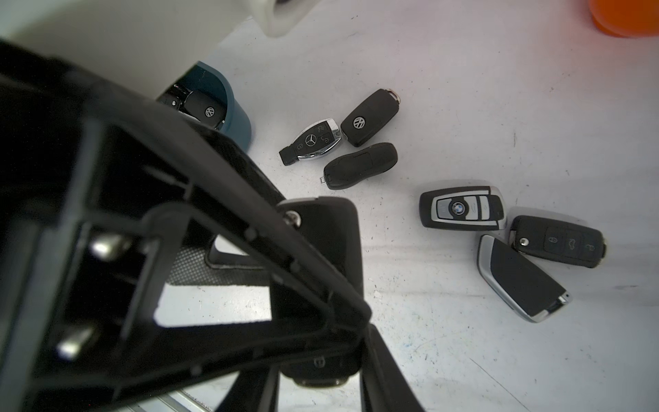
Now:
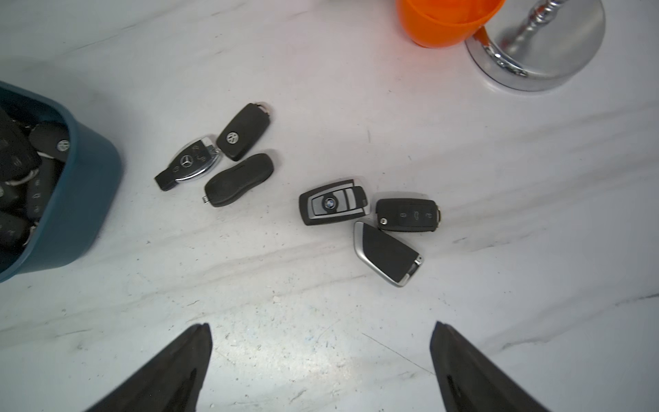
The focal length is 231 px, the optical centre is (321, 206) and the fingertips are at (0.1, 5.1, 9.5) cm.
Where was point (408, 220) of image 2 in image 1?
[558, 248]
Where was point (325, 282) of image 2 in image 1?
[434, 292]
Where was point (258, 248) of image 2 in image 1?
[365, 239]
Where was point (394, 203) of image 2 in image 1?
[543, 223]
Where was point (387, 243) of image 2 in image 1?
[524, 268]
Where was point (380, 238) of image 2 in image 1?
[515, 260]
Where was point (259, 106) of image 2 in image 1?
[390, 93]
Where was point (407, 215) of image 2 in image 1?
[559, 241]
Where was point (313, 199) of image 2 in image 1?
[438, 201]
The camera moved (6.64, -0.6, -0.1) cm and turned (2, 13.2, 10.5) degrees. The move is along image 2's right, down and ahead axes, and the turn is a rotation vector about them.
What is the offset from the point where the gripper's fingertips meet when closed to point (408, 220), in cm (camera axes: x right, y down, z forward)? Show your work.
Match in image 1: (558, 248)
Lens distortion: small
Without the rotation = (558, 248) rotated by (-2, -13.2, -10.5) degrees = (473, 216)
Parallax in x = 473 - 408 = 65 px
Pixels from centre = 473 - 321 = 152 px
Depth = (focal length × move right - pixels from centre × move ahead) / parallax = (231 × 6.64 - 152 × (-0.1)) / 65 = (1533.84 - (-15.2)) / 65 = 1549.04 / 65 = 23.8 cm
Right of the camera = (x - centre x) × depth / focal length = (408 - 321) × 23.8 / 231 = 9.0 cm
Down from the camera = (y - centre y) × depth / focal length = (220 - 206) × 23.8 / 231 = 1.4 cm
Offset = (right, down, depth) - fingertips = (9.0, 1.4, 23.8) - (0.1, 5.1, 9.5) = (8.9, -3.7, 14.3) cm
Between the fingers? no
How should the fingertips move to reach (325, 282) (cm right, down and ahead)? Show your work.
Match in image 1: (434, 292)
Lens distortion: small
Without the rotation = (434, 292) rotated by (-2, -13.2, -10.5) degrees = (388, 278)
Parallax in x = 388 - 325 = 63 px
Pixels from centre = 388 - 321 = 67 px
Depth = (focal length × move right - pixels from centre × move ahead) / parallax = (231 × 6.64 - 67 × (-0.1)) / 63 = (1533.84 - (-6.7)) / 63 = 1540.54 / 63 = 24.5 cm
Right of the camera ≈ 0.5 cm
Down from the camera ≈ 7.6 cm
Offset = (right, down, depth) - fingertips = (0.5, 7.6, 24.5) - (0.1, 5.1, 9.5) = (0.4, 2.5, 15.0) cm
Between the fingers? no
